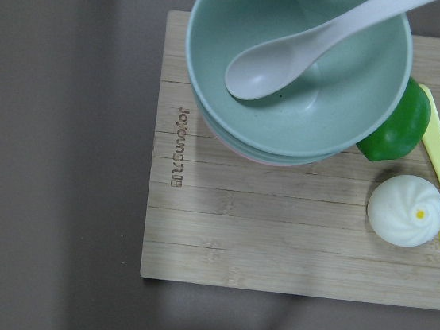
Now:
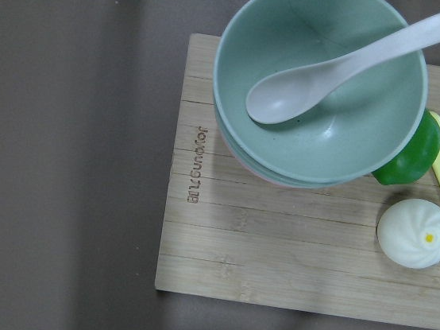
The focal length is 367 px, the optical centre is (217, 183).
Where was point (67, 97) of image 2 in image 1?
[43, 82]
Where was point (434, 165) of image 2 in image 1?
[423, 139]
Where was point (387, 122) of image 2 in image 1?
[372, 92]
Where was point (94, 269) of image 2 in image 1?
[78, 259]
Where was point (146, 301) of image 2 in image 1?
[133, 290]
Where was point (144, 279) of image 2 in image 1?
[129, 267]
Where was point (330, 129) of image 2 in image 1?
[314, 103]
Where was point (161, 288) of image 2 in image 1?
[147, 275]
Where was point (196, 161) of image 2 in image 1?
[178, 143]
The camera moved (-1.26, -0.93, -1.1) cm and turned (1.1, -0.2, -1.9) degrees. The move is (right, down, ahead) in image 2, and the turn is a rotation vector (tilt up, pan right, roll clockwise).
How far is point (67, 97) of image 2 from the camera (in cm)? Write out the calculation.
Same point in image 1: (43, 82)
Lens distortion: small
With the camera's turn undone = (43, 82) rotated by (-1.1, 0.2, 1.9) degrees = (49, 84)
Parallax in x = 49 - 67 = -18 px
Pixels from centre = 49 - 217 = -168 px
Depth = (focal length × move right - pixels from centre × move ahead) / parallax = (367 × (-1.26) - (-168) × (-1.1)) / (-18) = (-462.42 - 184.8) / (-18) = -647.22 / (-18) = 36.0 cm
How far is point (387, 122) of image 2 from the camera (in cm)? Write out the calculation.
Same point in image 1: (372, 92)
Lens distortion: small
With the camera's turn undone = (372, 92) rotated by (-1.1, 0.2, 1.9) degrees = (376, 104)
Parallax in y = 104 - 122 = -18 px
Pixels from centre = 104 - 183 = -79 px
Depth = (focal length × move down - pixels from centre × move ahead) / parallax = (367 × (-0.93) - (-79) × (-1.1)) / (-18) = (-341.31 - 86.9) / (-18) = -428.21 / (-18) = 23.8 cm
